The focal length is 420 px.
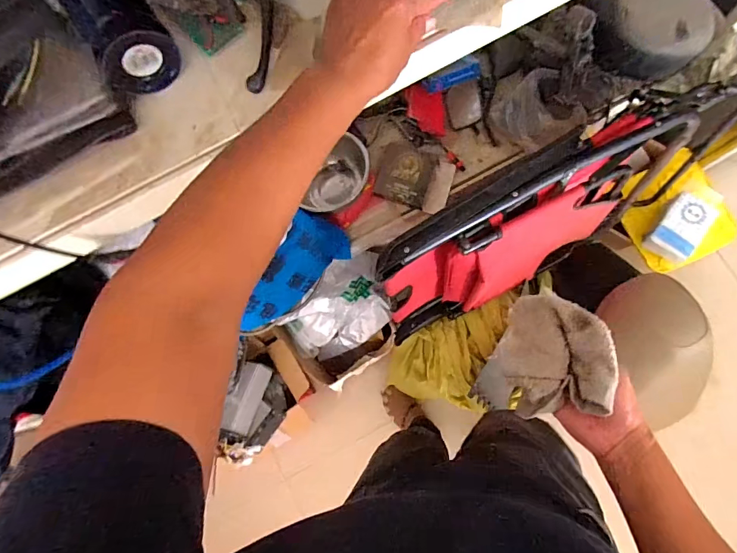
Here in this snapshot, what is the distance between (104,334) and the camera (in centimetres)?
24.4

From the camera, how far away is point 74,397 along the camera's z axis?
223 millimetres

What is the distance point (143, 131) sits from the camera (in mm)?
477

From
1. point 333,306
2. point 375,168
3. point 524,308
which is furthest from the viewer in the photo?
point 333,306

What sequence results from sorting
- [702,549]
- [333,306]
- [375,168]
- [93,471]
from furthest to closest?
1. [333,306]
2. [375,168]
3. [702,549]
4. [93,471]

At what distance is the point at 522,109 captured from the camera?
36.71 inches

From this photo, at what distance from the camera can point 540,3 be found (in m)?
0.490

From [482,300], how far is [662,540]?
84.1 cm

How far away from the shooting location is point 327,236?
933 millimetres

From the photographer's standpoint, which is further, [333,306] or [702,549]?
[333,306]

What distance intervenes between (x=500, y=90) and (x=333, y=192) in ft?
1.584

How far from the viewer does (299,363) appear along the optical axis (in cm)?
123.4

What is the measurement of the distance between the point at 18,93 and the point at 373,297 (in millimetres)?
841

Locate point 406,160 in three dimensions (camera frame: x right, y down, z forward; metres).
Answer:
(0.093, -0.276, 0.984)

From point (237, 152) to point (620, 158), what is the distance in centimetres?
75.0

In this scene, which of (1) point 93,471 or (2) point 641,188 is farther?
(2) point 641,188

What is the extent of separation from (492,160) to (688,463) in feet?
5.271

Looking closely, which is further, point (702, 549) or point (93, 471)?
point (702, 549)

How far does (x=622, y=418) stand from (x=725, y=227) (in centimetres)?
115.6

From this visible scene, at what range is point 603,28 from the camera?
764mm

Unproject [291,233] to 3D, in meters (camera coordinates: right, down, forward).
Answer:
(-0.155, -0.088, 0.868)

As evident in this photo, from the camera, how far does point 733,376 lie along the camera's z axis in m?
1.391

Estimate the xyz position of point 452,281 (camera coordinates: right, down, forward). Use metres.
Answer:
(0.229, 0.014, 1.108)
